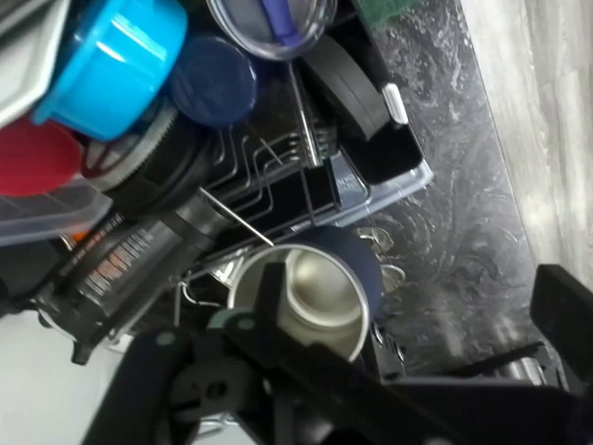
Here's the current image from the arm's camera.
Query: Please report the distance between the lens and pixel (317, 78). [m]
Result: Estimated at 0.297 meters.
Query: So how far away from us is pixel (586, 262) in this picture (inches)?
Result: It's 122.6 inches away.
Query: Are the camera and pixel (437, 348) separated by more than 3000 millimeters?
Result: No.
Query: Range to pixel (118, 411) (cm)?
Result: It's 8.7 centimeters away.
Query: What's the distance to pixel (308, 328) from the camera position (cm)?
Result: The camera is 36.2 centimeters from pixel (308, 328).
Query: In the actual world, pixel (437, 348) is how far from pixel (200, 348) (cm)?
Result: About 128.2 centimeters.
